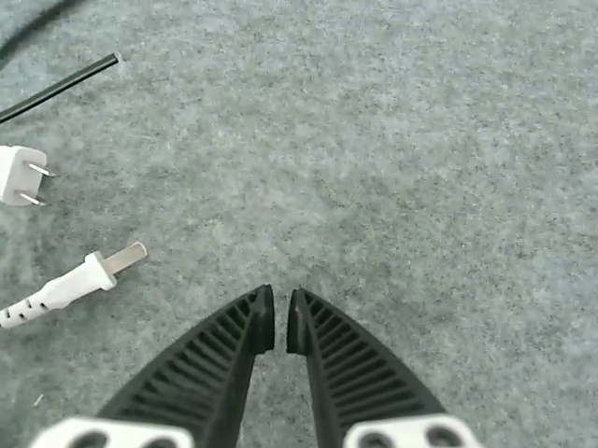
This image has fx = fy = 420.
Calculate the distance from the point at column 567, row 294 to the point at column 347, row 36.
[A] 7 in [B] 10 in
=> [A]
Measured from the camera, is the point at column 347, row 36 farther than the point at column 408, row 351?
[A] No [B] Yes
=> [B]
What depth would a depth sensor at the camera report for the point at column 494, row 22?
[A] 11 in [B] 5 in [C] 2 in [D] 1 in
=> [A]
